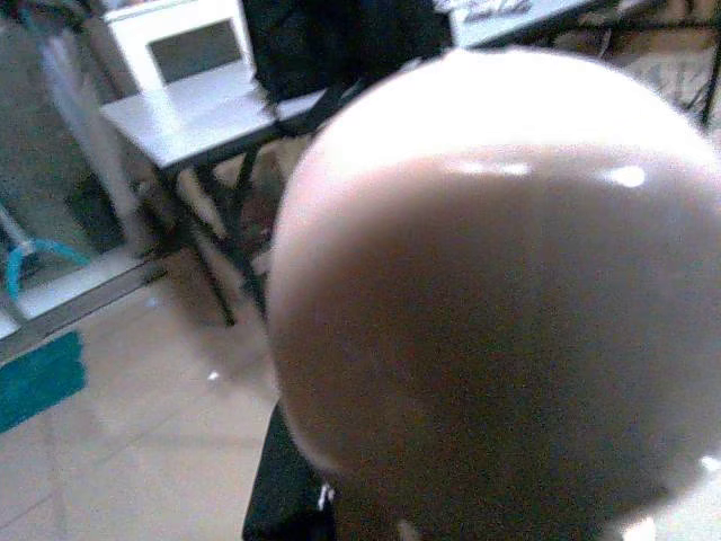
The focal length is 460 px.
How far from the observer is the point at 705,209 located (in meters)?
0.048

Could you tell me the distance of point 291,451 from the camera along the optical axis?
7.1 cm

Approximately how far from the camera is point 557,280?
45 mm

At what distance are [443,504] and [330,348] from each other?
0.079 ft

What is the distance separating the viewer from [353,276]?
5.0 cm

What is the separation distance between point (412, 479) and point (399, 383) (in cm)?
1.4

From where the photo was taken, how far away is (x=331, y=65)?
61.9 centimetres

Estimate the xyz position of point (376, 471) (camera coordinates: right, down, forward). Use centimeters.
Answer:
(0.2, 2.5, 5.7)

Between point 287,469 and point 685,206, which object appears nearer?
point 685,206

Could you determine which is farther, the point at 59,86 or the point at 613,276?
the point at 59,86

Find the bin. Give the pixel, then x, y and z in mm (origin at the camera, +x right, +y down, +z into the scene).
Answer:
(286, 497), at (-11, 32, 65)

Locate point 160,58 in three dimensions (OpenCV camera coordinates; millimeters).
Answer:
(-470, -488, 1049)

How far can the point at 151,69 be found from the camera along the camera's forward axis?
104.2 centimetres

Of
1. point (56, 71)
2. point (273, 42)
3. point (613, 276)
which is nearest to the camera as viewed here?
point (613, 276)

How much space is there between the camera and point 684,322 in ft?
0.154

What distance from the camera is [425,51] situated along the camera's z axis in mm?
592
